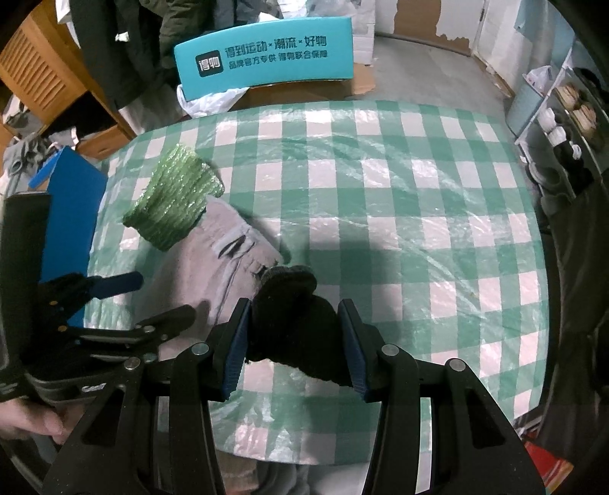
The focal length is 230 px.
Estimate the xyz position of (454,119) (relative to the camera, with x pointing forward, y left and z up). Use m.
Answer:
(0.226, -0.214, 0.169)

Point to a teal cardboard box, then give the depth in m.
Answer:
[267, 53], 0.321 m

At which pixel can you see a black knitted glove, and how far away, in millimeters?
(297,316), 109 millimeters

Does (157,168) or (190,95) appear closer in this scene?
(157,168)

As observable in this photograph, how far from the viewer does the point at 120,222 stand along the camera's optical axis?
251 mm

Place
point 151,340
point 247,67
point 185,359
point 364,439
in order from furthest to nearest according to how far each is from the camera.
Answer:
point 247,67 → point 364,439 → point 151,340 → point 185,359

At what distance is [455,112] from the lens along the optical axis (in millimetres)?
227

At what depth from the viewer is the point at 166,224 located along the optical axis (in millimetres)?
220

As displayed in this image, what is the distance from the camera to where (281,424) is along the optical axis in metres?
0.160

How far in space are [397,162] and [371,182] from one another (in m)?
0.042

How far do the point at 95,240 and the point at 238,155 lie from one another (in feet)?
0.827

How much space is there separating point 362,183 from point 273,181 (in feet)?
0.320

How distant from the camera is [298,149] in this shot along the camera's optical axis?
0.256 metres

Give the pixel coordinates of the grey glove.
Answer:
[228, 248]

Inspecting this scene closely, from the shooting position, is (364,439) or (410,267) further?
(410,267)

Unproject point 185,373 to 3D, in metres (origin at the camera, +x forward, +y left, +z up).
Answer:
(0.063, 0.036, -0.042)

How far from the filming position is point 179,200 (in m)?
0.220

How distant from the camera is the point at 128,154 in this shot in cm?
29.1

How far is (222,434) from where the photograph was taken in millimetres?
156

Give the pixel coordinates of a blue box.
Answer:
(72, 213)

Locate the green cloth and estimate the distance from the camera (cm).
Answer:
(175,198), 21.7 cm

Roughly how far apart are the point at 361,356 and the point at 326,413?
136mm

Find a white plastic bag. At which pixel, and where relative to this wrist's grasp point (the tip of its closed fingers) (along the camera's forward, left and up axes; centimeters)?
[206, 103], offset (26.1, 18.2, 32.8)
